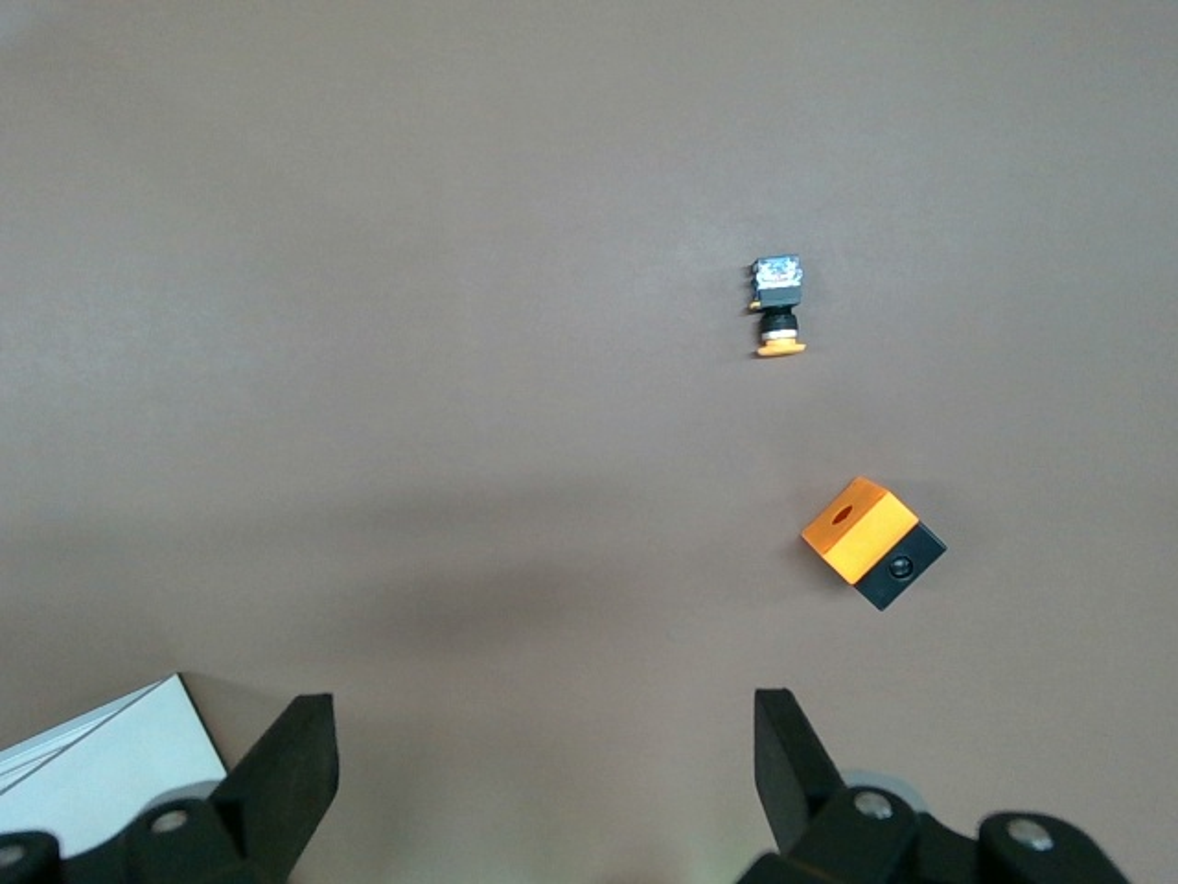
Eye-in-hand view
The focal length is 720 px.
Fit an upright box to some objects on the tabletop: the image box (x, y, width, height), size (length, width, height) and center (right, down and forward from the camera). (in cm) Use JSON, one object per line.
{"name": "orange and black block", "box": [803, 477, 143, 133], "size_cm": [7.4, 7.2, 7.2], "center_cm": [22.6, 7.7, 57.9]}
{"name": "small toy figure", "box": [749, 254, 57, 103], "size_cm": [7.8, 3.9, 2.6], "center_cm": [15.3, -11.1, 58.3]}

